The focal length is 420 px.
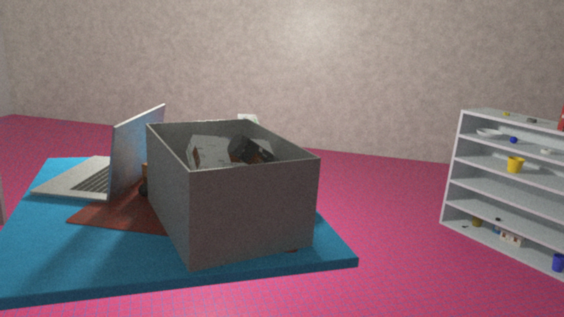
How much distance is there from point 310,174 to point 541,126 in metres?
1.898

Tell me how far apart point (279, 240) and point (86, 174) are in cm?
71.5

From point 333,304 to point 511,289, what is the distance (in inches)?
37.90

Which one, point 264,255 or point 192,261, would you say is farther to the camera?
point 264,255

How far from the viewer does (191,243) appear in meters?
0.853

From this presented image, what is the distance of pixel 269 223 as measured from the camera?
3.057ft

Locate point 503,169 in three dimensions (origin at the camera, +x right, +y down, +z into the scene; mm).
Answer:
(1318, 66, 2528)

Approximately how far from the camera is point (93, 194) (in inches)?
46.45

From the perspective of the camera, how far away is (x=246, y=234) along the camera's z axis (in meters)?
0.912

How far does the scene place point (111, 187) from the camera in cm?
115.0

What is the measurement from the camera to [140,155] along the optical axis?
4.255 feet

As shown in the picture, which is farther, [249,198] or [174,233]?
[174,233]

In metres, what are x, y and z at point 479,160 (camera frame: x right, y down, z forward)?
(1.254, 0.010, 2.688)

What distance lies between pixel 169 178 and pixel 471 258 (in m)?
2.071

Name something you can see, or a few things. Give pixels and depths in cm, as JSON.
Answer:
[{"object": "bottle", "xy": [249, 151], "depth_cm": 91.7}, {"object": "laptop", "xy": [95, 168], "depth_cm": 137.2}, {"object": "ball", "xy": [143, 190], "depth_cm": 119.5}]

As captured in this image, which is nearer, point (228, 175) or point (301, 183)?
point (228, 175)

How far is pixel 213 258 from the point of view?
2.920ft

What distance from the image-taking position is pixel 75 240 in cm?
96.8
